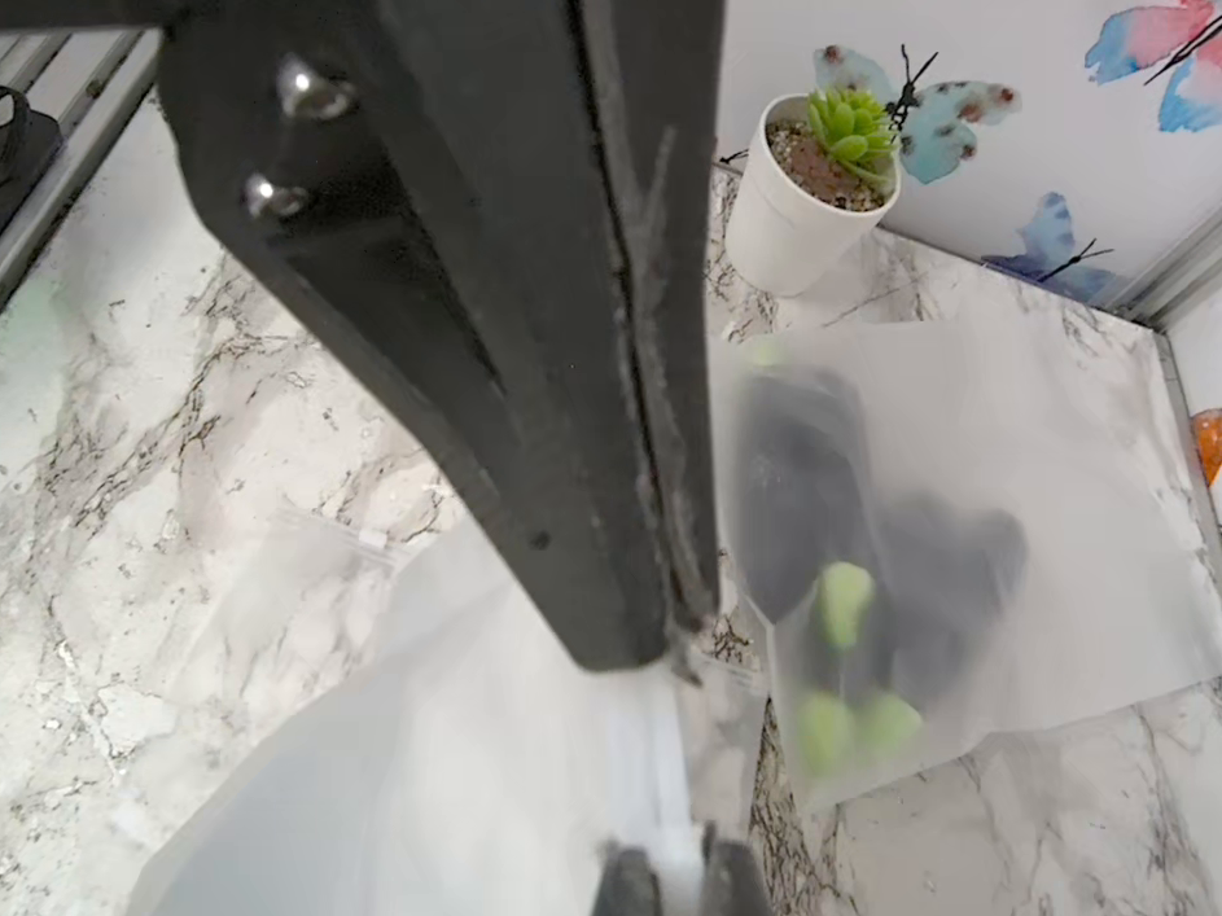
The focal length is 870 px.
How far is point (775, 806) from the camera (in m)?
0.40
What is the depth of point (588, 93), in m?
0.07
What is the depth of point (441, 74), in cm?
6.7
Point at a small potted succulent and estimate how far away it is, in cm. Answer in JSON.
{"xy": [818, 191], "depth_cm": 50.0}
